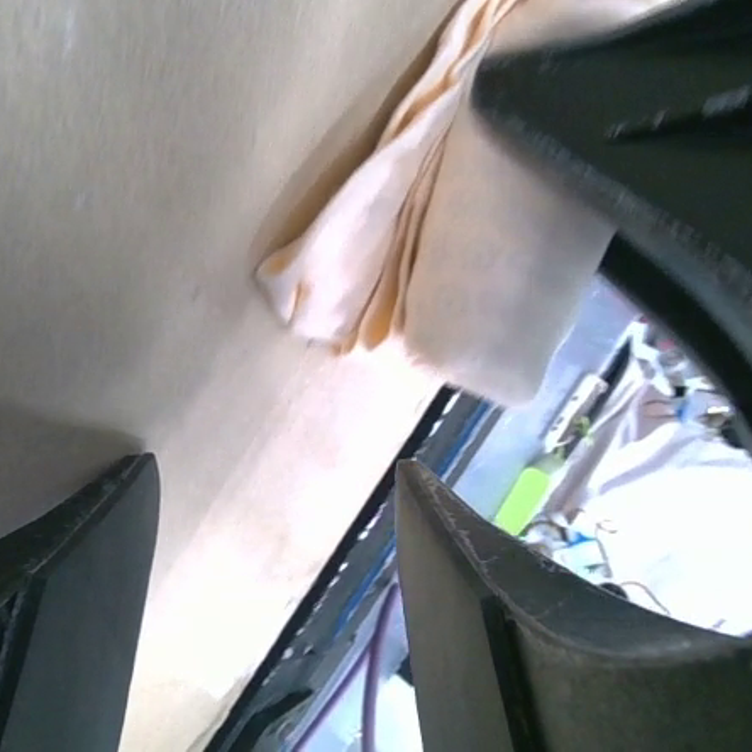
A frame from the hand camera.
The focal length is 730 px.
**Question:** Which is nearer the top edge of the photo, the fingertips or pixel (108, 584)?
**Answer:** the fingertips

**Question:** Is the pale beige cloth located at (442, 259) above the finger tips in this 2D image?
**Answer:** yep

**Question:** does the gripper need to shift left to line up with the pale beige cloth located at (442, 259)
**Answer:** nope

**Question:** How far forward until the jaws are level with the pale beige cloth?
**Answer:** 41 millimeters

